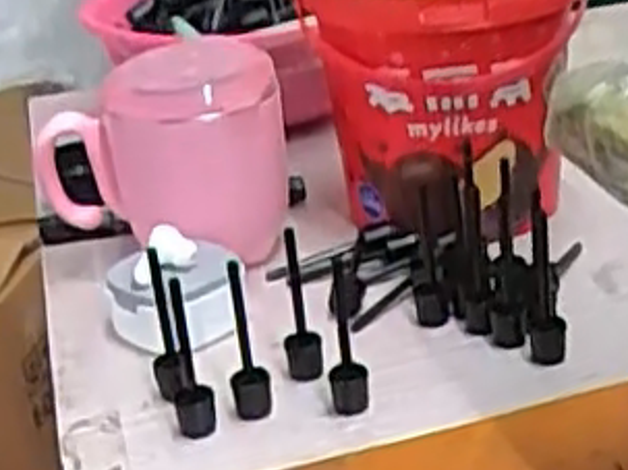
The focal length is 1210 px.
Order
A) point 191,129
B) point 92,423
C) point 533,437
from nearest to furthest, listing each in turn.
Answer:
point 533,437, point 92,423, point 191,129

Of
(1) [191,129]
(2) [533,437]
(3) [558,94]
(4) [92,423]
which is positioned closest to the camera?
(3) [558,94]

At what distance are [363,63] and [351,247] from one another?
0.091m

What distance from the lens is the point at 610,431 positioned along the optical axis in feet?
1.374

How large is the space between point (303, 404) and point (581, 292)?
0.440 ft

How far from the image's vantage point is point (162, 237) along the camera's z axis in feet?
1.702

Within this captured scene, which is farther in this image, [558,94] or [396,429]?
[396,429]

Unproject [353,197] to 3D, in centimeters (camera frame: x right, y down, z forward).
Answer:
(2.0, -1.8, 59.7)

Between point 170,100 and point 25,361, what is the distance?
107.8 cm

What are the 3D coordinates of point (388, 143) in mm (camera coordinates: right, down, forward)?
(34, -42, 550)

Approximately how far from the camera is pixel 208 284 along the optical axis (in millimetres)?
515

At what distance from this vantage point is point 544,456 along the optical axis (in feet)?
1.350

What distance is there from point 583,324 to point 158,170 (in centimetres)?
20.4

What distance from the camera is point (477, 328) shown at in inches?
19.58

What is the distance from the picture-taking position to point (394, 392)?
47.3 cm

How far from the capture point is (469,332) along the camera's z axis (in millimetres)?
501

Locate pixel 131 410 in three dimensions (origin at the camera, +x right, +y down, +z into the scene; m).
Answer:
(-0.070, 0.068, 0.479)

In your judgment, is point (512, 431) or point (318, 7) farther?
point (318, 7)

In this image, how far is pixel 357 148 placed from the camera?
0.568 metres

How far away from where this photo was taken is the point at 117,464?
17.55 inches

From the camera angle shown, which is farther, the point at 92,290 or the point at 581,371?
the point at 92,290

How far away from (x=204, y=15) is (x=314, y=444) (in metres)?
0.343

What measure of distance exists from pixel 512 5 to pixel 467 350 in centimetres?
15.2
